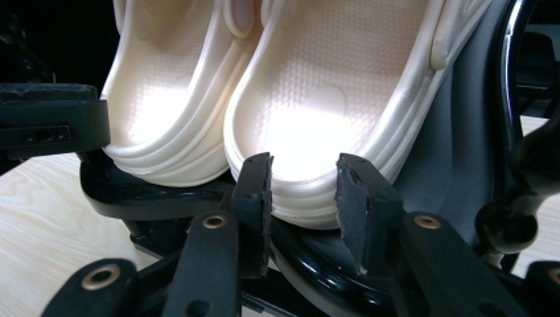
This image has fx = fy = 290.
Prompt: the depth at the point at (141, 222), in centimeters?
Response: The camera is 26.7 centimeters from the point at (141, 222).

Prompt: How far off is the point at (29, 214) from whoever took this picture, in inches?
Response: Roughly 13.2 inches.

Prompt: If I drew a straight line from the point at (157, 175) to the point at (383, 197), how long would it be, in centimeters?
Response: Close to 14.6 centimeters.

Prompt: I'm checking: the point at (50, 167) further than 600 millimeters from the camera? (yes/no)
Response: no

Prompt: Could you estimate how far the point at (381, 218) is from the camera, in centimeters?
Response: The camera is 7.4 centimeters from the point at (381, 218).

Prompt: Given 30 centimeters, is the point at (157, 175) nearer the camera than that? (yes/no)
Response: yes

